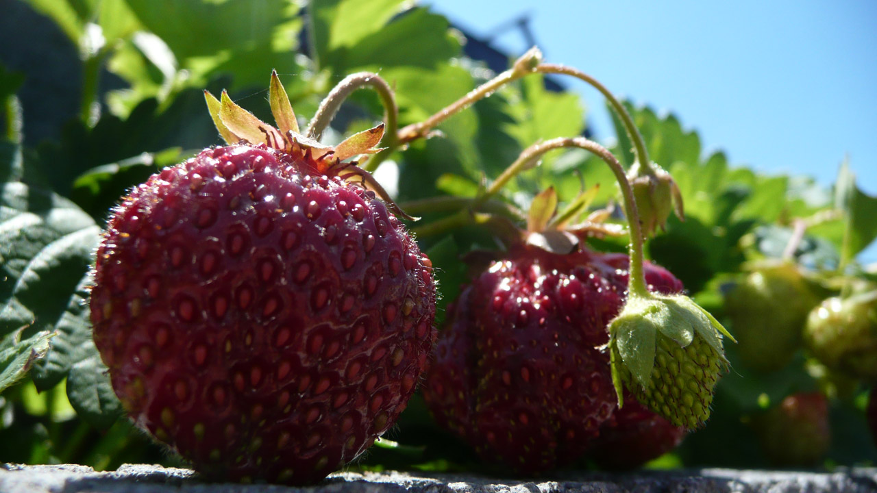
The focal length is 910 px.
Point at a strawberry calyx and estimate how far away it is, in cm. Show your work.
Location: (297, 141)
Opposite edges: (204, 97), (416, 218)
Span in pixels = √((416 − 204)² + (218 − 97)²) = 244 px
True span ≈ 2.5 cm
Distance from the camera = focal length × true span ÷ span in pixels = 910 × 2.5 ÷ 244 = 9.3 cm
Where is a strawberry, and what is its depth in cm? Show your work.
Location: (262, 305)
Opposite edges: (224, 95), (290, 481)
Span in pixels = √((290 − 224)² + (481 − 95)²) = 392 px
True span ≈ 3.6 cm
Distance from the camera = focal length × true span ÷ span in pixels = 910 × 3.6 ÷ 392 = 8.4 cm
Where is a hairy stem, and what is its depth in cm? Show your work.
Location: (622, 183)
Opposite edges: (527, 147), (647, 289)
Span in pixels = √((647 − 527)² + (289 − 147)²) = 186 px
True span ≈ 2.2 cm
Distance from the camera = focal length × true span ÷ span in pixels = 910 × 2.2 ÷ 186 = 10.8 cm
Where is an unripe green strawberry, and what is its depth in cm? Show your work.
Location: (669, 355)
Opposite edges: (638, 296), (700, 424)
Span in pixels = √((700 − 638)² + (424 − 296)²) = 142 px
True span ≈ 1.5 cm
Distance from the camera = focal length × true span ÷ span in pixels = 910 × 1.5 ÷ 142 = 9.6 cm
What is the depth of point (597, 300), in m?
0.107
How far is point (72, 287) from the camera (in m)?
0.107
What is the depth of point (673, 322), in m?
0.097
